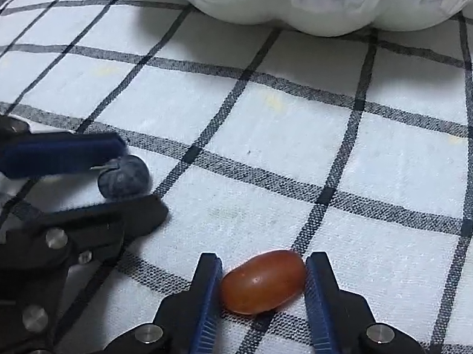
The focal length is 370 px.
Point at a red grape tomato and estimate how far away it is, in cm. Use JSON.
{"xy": [264, 281], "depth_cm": 11.2}
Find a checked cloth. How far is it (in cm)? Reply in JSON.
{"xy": [438, 139], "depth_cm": 16.0}
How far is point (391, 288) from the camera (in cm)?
12.3
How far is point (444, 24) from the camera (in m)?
0.211
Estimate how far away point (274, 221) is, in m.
0.142
